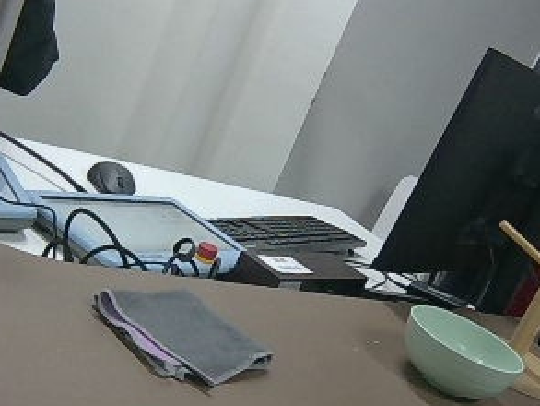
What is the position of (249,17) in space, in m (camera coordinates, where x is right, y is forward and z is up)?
(-0.065, 2.822, 0.599)

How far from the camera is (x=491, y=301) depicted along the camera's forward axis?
1.315 m

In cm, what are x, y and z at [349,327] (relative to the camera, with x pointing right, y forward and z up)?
(9.0, 96.5, -14.1)

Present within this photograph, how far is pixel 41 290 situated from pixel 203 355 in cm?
14.8

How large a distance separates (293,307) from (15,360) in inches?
15.73

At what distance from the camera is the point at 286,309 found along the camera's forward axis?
0.932 meters

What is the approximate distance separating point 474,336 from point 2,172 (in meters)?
0.670

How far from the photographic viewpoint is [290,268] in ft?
3.967

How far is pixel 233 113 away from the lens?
2820 millimetres

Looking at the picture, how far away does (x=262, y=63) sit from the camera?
2.753 metres

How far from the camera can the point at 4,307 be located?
671 mm

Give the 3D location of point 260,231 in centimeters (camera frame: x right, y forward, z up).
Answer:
(-1.6, 145.6, -4.9)

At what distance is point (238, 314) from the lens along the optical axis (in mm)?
862

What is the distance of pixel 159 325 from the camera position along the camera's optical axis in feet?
2.424

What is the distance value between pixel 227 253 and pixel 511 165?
0.437 m

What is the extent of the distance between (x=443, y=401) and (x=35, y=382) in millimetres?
449

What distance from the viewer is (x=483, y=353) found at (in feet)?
3.115

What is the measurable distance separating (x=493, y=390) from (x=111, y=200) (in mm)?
644
